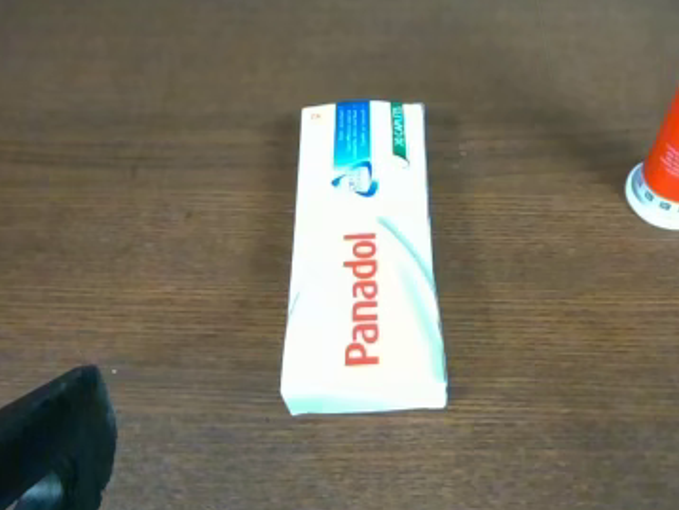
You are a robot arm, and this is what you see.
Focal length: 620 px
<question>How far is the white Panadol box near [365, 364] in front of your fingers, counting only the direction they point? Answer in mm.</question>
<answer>75 millimeters</answer>
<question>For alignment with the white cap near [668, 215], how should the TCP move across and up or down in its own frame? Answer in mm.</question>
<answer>103 millimeters to the right and 51 millimeters down</answer>
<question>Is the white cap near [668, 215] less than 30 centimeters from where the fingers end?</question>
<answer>Yes</answer>
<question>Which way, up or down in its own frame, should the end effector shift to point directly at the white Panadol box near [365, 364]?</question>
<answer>Down</answer>
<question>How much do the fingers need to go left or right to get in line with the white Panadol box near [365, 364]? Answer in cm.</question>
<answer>1.5 centimeters to the left</answer>
